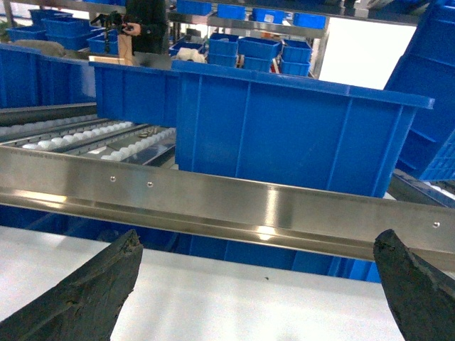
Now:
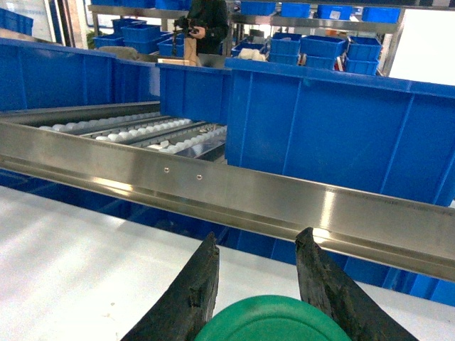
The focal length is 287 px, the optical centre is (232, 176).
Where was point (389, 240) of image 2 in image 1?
[337, 233]
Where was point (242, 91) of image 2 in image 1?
[190, 94]
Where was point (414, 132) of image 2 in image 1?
[353, 132]
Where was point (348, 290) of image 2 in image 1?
on the gripper
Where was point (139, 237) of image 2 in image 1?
[84, 254]
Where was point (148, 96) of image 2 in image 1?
[81, 97]
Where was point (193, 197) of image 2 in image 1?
[143, 206]
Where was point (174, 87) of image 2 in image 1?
[112, 88]
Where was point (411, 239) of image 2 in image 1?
[355, 230]
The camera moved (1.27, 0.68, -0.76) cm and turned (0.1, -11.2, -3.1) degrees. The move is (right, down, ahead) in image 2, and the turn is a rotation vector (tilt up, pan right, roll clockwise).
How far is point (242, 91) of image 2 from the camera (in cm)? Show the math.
Same point in image 1: (190, 94)
Lens distortion: small
Without the rotation = (190, 94) rotated by (-0.1, 11.2, 3.1) degrees = (251, 95)
Shift in x = 251 − 242 = 9 px, too small to triangulate
Depth ≈ 40.4 cm
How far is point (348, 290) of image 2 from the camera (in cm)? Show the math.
Same point in image 1: it moves with the camera, so can't triangulate
Depth ≈ 7.1 cm
